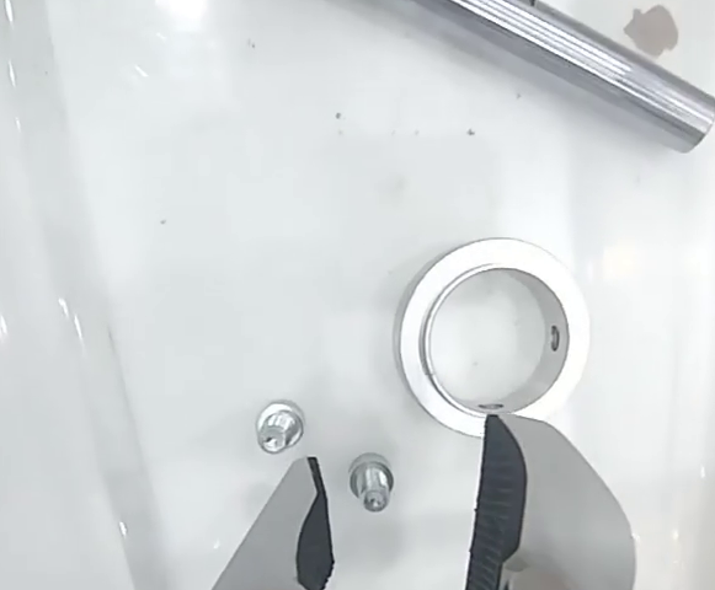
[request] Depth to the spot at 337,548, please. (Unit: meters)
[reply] ~0.167 meters
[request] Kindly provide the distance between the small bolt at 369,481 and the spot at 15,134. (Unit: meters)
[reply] ~0.123 meters
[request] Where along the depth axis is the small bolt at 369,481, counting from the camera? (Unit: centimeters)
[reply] ~16.3 centimeters
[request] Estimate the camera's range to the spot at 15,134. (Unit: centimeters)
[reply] ~15.7 centimeters
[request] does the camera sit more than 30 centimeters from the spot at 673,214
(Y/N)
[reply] N
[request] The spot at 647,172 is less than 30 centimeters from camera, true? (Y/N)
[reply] Y
